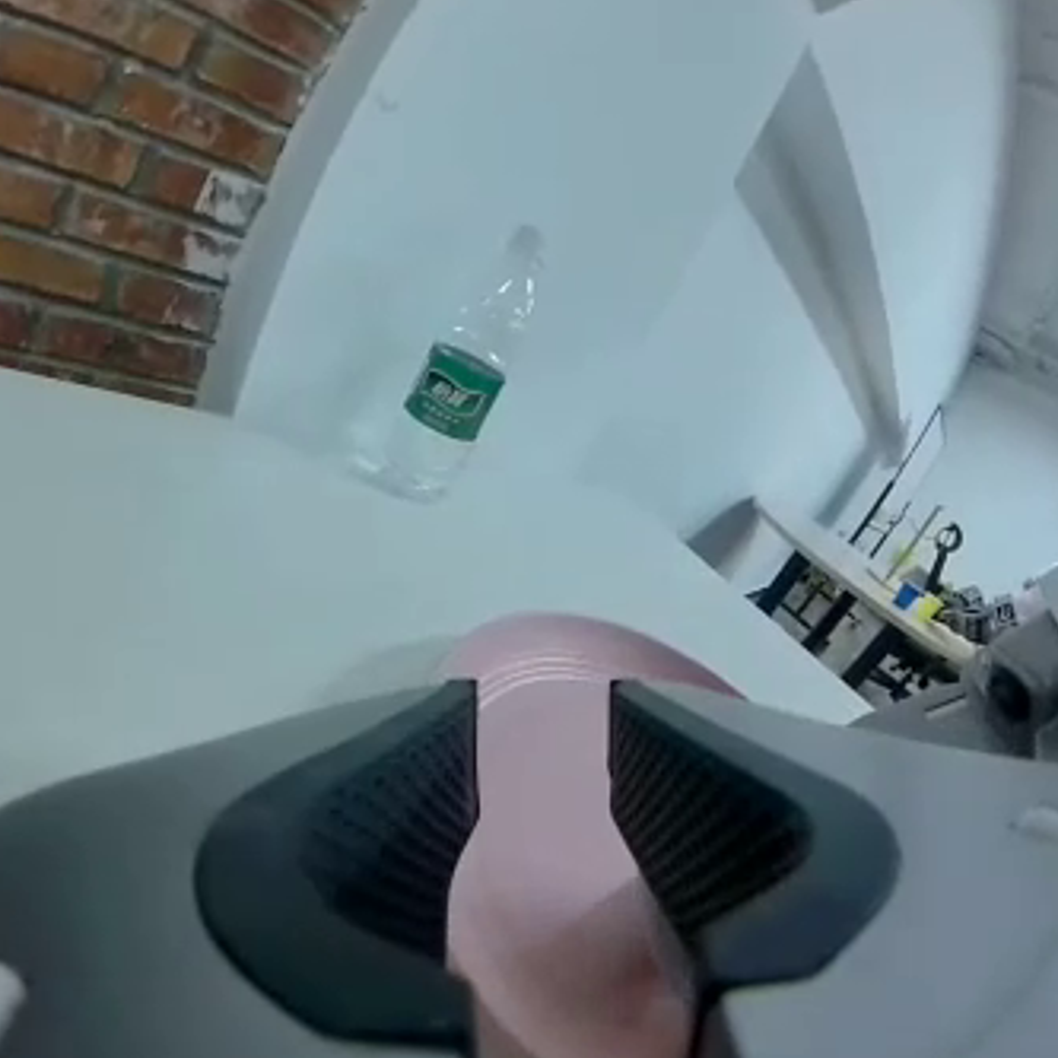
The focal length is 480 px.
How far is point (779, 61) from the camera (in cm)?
43.1
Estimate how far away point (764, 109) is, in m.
0.460
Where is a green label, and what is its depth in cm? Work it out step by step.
Pixel: (455, 389)
Endpoints: (434, 431), (471, 357)
Apparent size = √((471 − 434)² + (431 − 357)²) = 83 px
Real size ≈ 5.9 cm
Depth = focal length × real size / apparent size = 480 × 5.9 / 83 = 34.1 cm
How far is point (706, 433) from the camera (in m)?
1.188
